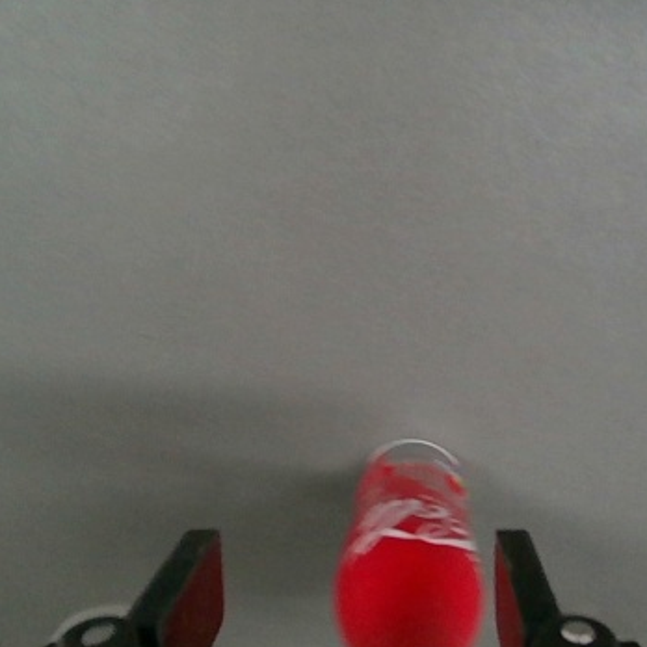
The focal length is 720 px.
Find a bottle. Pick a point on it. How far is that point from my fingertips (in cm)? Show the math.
Where the fingertips would meet: at (348, 561), depth ≈ 15.5 cm
Bottle: at (408, 582), depth ≈ 21.5 cm
Ahead = object depth - fingertip depth = 21.5 - 15.5 = 6.0 cm
Right of the fingertips ≈ 1.4 cm
Down from the fingertips ≈ 2.7 cm
Straight-line distance = √(ahead² + right² + down²) = √(6.0² + 1.4² + 2.7²) = 6.7 cm
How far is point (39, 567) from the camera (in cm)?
36.4
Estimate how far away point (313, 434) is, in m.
0.354
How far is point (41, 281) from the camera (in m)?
0.349
